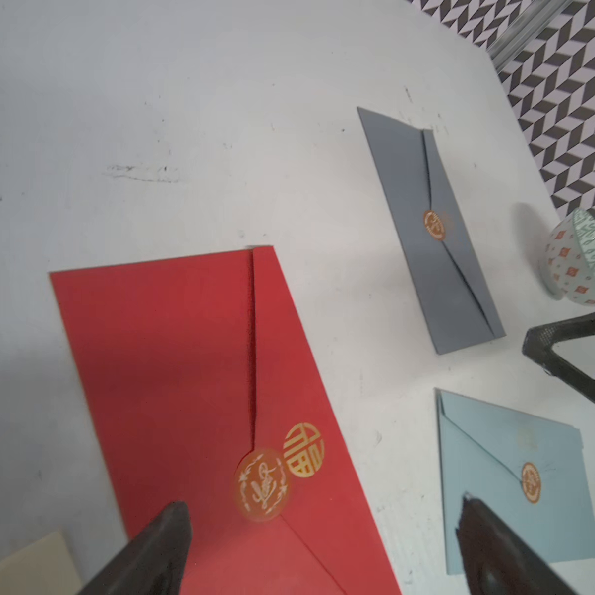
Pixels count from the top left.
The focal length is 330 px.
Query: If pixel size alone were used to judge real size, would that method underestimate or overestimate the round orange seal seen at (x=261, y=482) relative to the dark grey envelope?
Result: overestimate
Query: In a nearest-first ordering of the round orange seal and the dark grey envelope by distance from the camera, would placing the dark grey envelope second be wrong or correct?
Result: correct
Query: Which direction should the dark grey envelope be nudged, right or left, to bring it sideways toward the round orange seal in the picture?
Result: left
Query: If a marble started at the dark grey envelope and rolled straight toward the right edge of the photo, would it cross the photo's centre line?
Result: no
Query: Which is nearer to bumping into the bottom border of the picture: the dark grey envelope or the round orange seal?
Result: the round orange seal
